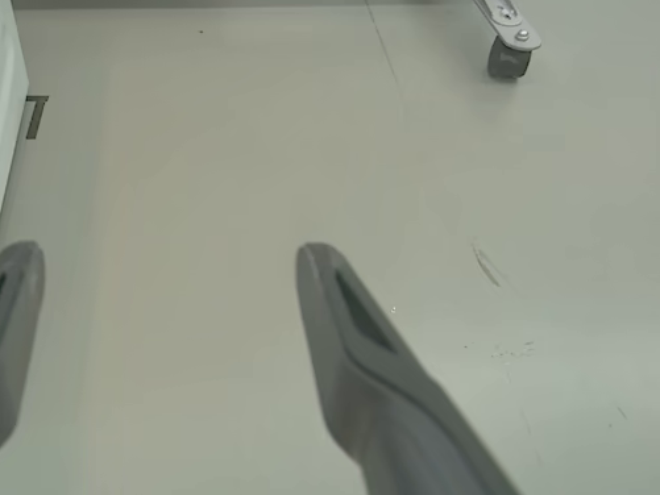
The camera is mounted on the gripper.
the depth at the spot at (409, 307) (centimetres)? Answer in JSON.

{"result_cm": 63.3}

checking depth order, the spot at (204, 195) or the spot at (11, 323) nearer the camera? Answer in JSON.

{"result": "spot at (11, 323)"}

Could you estimate how far the spot at (394, 367) is from the camera (centimetres)? Answer in JSON.

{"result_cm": 9.2}

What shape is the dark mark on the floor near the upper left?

Like an angular hook or a number 7

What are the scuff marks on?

The scuff marks are on the pale floor.

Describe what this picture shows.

Two grey gripper fingers reach over a mostly bare, pale floor with a few scuffs, with a wheel on a metal arm at the top right and part of a white object at the left edge.

